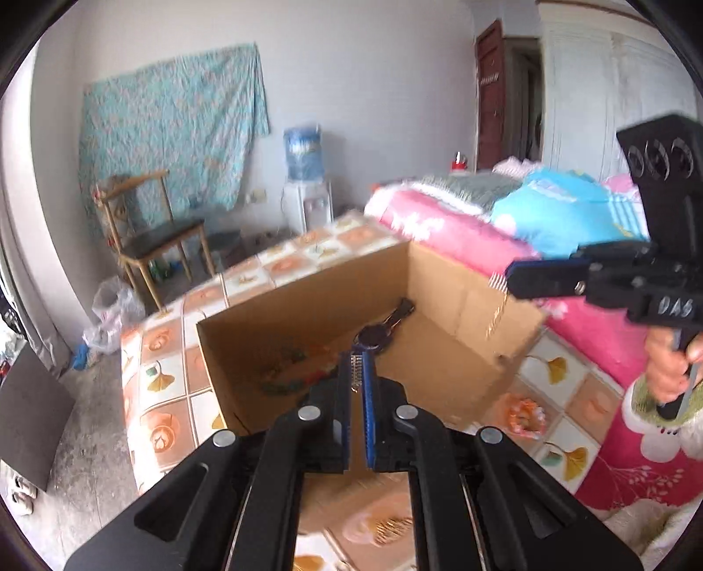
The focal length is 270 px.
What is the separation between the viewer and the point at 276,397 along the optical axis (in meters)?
0.303

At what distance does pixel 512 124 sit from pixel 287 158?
2.215 metres

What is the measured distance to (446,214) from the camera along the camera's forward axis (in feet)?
2.013

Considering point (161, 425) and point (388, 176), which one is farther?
point (388, 176)

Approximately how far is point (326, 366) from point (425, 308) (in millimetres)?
172

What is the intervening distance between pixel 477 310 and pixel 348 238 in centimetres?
38.6

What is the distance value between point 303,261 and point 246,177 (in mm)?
1415

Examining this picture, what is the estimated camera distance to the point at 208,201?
5.060 feet

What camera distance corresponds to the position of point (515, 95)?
1.765 meters

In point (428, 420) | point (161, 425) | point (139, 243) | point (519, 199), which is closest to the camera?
point (428, 420)

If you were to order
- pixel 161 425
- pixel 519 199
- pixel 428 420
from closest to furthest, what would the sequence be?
pixel 428 420 < pixel 161 425 < pixel 519 199

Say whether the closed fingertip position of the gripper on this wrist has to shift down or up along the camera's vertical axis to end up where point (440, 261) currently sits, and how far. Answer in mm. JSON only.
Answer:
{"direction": "up", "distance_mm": 81}

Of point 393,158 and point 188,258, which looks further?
point 393,158

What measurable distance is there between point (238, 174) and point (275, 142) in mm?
338

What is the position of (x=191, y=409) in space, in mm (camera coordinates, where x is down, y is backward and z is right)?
(148, -288, -211)

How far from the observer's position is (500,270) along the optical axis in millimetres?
466

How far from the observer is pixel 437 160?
7.664ft

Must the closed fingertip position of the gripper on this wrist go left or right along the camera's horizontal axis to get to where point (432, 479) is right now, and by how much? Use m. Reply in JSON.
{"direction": "right", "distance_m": 0.021}

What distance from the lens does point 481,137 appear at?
234.2cm

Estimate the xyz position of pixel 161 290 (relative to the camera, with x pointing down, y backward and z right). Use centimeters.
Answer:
(-3.9, -141.5, -121.2)

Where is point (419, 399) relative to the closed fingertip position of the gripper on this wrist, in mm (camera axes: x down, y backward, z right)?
(84, -161, 78)

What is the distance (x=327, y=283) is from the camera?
1.045ft

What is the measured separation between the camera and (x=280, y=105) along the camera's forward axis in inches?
57.06

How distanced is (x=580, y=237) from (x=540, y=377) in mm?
306

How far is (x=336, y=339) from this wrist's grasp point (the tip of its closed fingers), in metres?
0.239

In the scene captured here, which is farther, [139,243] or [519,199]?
[139,243]

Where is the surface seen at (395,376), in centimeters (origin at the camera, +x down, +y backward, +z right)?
(9.8, -32.0, 5.3)
